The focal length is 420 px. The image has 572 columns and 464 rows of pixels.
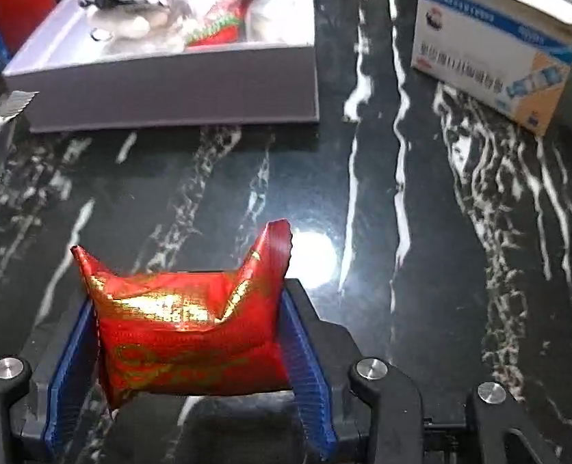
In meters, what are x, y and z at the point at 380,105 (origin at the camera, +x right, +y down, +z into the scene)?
(0.068, -0.084, 0.277)

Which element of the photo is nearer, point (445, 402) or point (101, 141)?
point (445, 402)

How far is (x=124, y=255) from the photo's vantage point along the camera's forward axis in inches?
8.63

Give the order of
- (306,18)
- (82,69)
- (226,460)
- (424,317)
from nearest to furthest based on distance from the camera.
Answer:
(226,460) < (424,317) < (82,69) < (306,18)

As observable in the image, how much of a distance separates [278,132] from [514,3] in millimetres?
178

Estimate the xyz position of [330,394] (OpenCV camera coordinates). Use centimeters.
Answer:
(1.0, 3.1, 7.8)

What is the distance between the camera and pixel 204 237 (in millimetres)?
224

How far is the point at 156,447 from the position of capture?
0.534 feet

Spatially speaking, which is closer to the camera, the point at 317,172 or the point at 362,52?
the point at 317,172

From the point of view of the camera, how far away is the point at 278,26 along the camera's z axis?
0.282 metres

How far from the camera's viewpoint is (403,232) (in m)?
0.220

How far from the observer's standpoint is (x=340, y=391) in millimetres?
78

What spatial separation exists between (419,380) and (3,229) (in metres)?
0.258

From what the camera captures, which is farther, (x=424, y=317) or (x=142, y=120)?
(x=142, y=120)

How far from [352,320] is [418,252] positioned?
0.051 metres

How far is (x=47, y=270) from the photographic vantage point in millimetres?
213

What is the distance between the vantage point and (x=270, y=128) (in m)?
0.269

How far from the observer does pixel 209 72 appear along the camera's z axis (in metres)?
0.239

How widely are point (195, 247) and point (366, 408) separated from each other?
160mm

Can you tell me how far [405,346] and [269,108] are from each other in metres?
0.165

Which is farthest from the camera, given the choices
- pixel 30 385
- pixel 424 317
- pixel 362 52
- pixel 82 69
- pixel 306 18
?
pixel 362 52

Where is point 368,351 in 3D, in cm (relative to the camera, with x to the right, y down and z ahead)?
(3.9, 5.5, 18.7)

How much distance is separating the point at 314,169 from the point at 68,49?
254 mm
